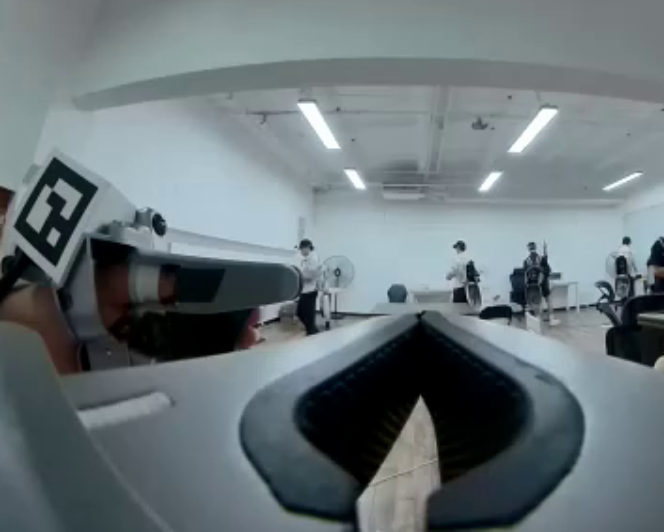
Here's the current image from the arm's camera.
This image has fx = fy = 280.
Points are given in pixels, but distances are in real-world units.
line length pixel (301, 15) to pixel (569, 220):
6.48 m
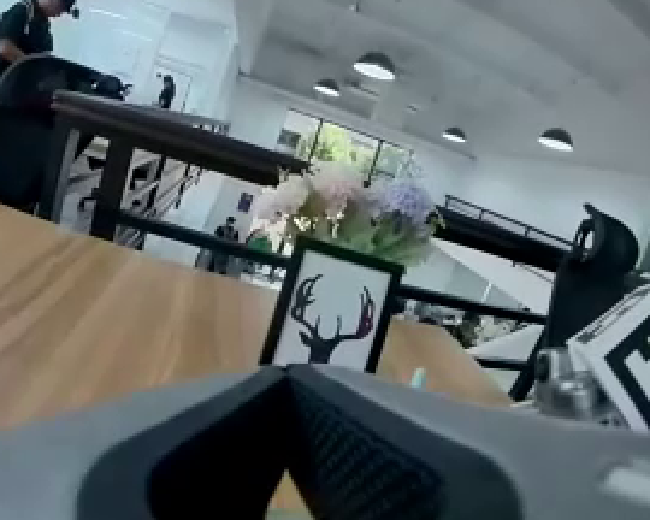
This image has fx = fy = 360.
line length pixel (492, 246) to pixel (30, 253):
1.07 m
